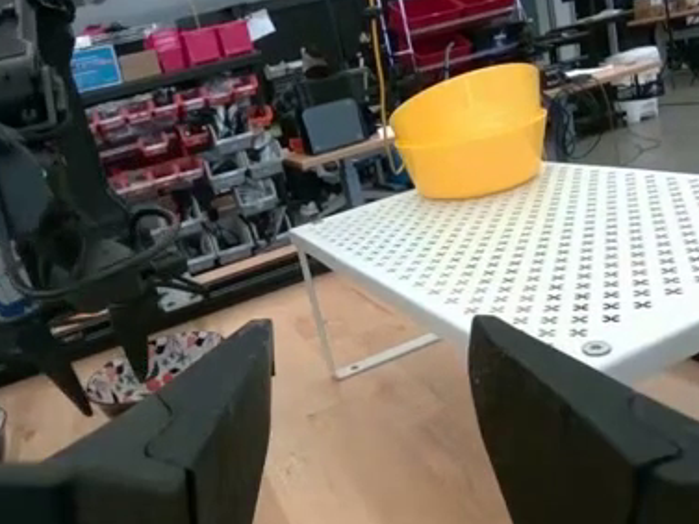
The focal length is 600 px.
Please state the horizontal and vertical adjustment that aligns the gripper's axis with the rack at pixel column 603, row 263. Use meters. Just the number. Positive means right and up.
0.127, -0.053
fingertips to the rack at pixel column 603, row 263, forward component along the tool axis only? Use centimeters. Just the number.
16.3
